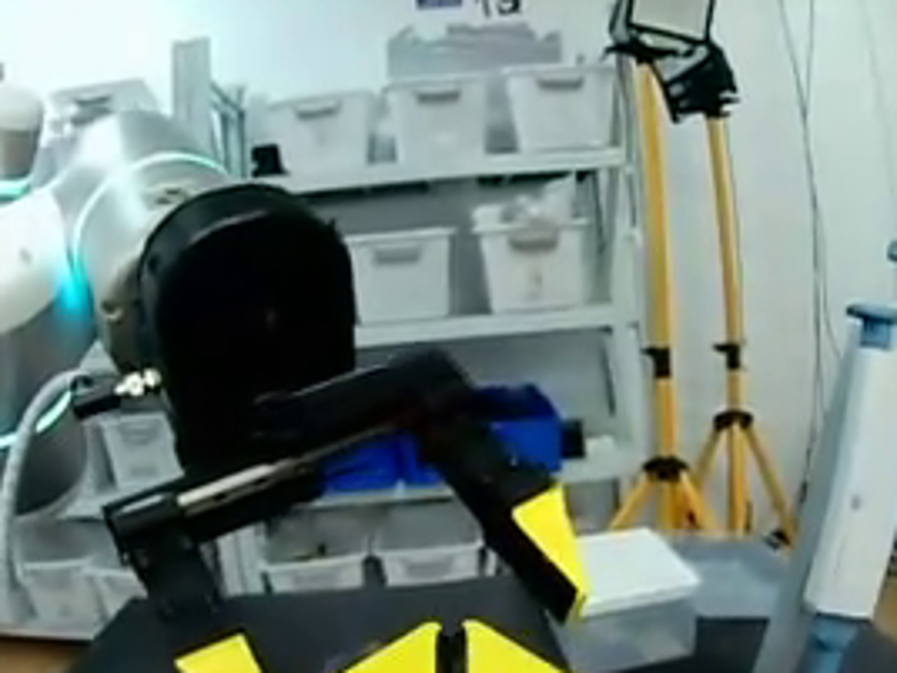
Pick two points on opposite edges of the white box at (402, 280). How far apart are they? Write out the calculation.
Physical size ≈ 22.6 cm
Endpoints: (397, 231), (406, 318)
Apparent size = √((406 − 397)² + (318 − 231)²) = 87 px
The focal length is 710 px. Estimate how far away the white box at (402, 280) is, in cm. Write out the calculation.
Depth = focal length × physical size ÷ apparent size = 710 × 22.6 ÷ 87 = 184.4 cm
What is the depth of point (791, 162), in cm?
230.9
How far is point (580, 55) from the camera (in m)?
2.25
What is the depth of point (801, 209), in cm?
233.0
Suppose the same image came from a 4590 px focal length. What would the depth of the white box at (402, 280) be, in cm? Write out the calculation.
Depth = focal length × physical size ÷ apparent size = 4590 × 22.6 ÷ 87 = 1192.3 cm
